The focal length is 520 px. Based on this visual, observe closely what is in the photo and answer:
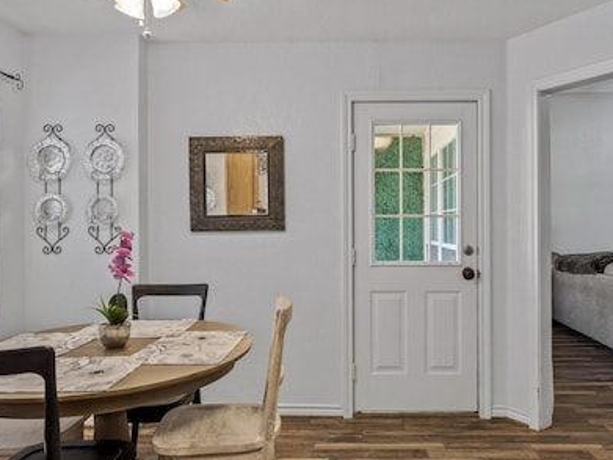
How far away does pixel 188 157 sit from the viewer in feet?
11.3

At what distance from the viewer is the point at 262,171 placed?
341 centimetres

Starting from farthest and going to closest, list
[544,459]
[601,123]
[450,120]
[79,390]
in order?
[601,123], [450,120], [544,459], [79,390]

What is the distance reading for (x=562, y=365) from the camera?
436 cm

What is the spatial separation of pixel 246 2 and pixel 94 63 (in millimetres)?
1181

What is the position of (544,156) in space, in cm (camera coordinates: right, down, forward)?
(147, -46, 307)

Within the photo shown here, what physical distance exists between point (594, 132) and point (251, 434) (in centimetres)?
569

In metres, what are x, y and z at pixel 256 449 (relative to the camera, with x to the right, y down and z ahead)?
(-0.18, 0.80, 1.95)

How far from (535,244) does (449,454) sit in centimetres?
132

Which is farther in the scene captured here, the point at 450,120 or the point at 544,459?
the point at 450,120

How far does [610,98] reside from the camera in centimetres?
587

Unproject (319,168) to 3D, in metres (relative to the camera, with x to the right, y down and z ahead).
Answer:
(0.09, -0.41, 3.39)

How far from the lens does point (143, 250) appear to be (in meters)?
3.39

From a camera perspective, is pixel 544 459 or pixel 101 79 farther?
pixel 101 79

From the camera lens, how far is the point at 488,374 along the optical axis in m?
3.28

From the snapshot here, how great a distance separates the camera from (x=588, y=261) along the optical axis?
5.28 meters

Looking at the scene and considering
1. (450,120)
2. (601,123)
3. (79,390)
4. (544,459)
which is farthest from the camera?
(601,123)

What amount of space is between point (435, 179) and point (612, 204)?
373 centimetres

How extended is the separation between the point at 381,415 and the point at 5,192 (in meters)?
2.69

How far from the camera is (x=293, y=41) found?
3.34m

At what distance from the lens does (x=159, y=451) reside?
6.27 ft

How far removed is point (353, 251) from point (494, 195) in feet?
3.24
